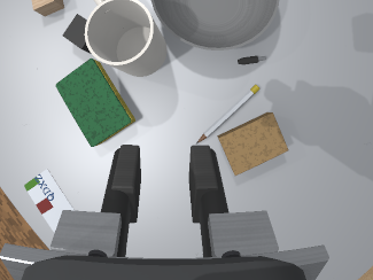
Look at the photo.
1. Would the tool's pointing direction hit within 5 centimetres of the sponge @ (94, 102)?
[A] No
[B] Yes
A
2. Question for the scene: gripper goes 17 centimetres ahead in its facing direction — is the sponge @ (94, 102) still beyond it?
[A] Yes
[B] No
A
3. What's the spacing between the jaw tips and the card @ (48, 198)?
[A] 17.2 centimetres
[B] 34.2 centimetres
B
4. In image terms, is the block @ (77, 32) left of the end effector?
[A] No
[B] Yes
B
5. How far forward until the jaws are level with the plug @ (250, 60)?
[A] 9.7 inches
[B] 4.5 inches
A
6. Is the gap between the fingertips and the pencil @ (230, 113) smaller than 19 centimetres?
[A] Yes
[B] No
B
